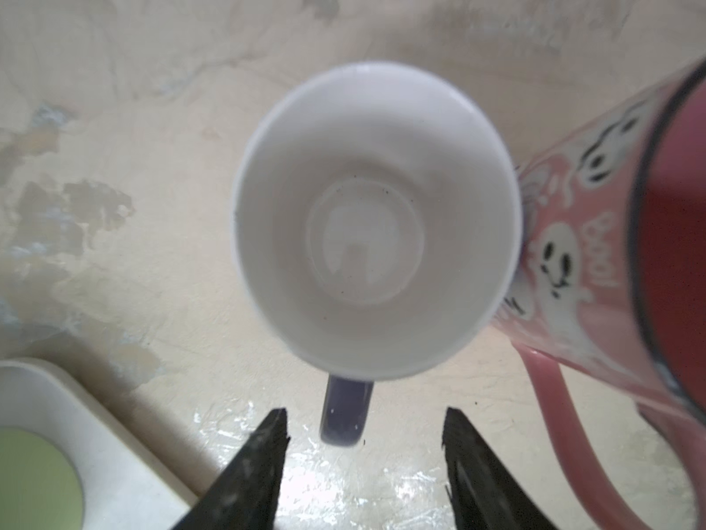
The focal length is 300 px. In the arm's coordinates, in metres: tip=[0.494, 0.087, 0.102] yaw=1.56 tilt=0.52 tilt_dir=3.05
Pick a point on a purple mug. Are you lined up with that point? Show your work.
Purple mug: at (373, 220)
Where the gripper would land: (362, 421)
Error right in the picture ≈ 0.010 m
Error up in the picture ≈ 0.076 m
Picture right, in the arm's axes = (cos(yaw), sin(yaw)) = (cos(1.56), sin(1.56)) = (0.011, 1.000)
Picture up, in the arm's axes = (-sin(yaw), cos(yaw)) = (-1.000, 0.011)
Move = error right × picture right + error up × picture up = 0.010 × (0.011, 1.000) + 0.076 × (-1.000, 0.011) = (-0.076, 0.011) m
New position = tip + move = (0.494, 0.087) + (-0.076, 0.011) = (0.418, 0.098) m
Distance to move = √((-0.076)² + 0.011²) = 0.077 m
Lined up (within 0.02 m)? 0.077 ≥ 0.02, so no
